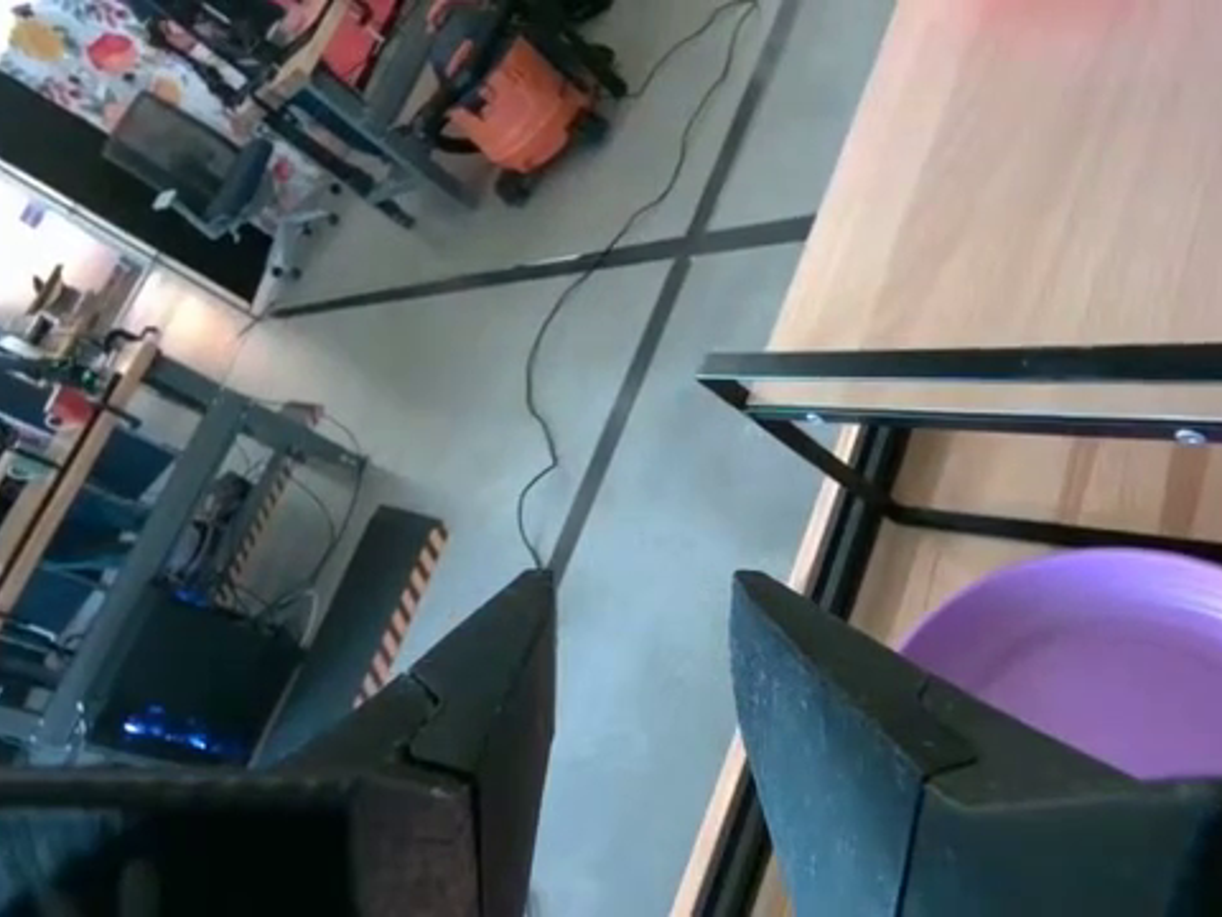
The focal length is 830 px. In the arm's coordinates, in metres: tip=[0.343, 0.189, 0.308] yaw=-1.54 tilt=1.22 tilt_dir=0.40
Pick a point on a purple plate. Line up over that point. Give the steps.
Purple plate: at (1164, 663)
Going straight down, the gripper lands at: (1118, 877)
Offset right in the image ≈ 0.017 m
Offset up in the image ≈ 0.101 m
Image right, in the arm's axes = (cos(yaw), sin(yaw)) = (cos(-1.54), sin(-1.54)) = (0.031, -1.000)
Image up, in the arm's axes = (-sin(yaw), cos(yaw)) = (1.000, 0.031)
Move = offset right × image right + offset up × image up = 0.017 × (0.031, -1.000) + 0.101 × (1.000, 0.031) = (0.102, -0.014) m
New position = tip + move = (0.343, 0.189) + (0.102, -0.014) = (0.445, 0.175) m
Distance to move = √(0.102² + (-0.014)²) = 0.103 m
Lined up to begin with (within 0.02 m)? 0.103 ≥ 0.02, so no
